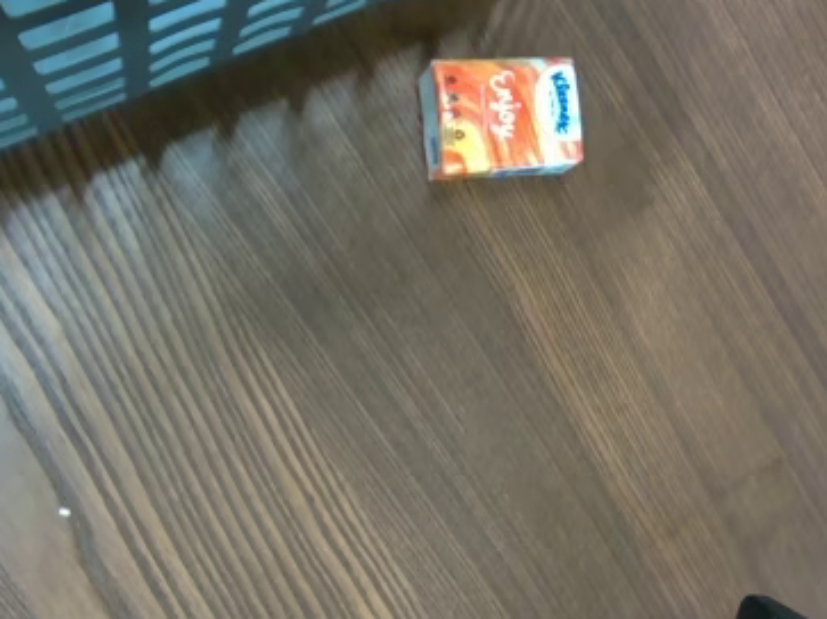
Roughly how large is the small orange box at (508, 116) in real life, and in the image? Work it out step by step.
True span ≈ 7.6 cm
Edges: (425, 120), (580, 113)
Span in pixels = √((580 − 425)² + (120 − 113)²) = 155 px
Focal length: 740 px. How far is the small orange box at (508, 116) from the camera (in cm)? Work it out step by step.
Distance = focal length × true span ÷ span in pixels = 740 × 7.6 ÷ 155 = 36.3 cm
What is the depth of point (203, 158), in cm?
34.3
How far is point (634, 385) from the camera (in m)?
0.40
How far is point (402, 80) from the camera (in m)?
0.36
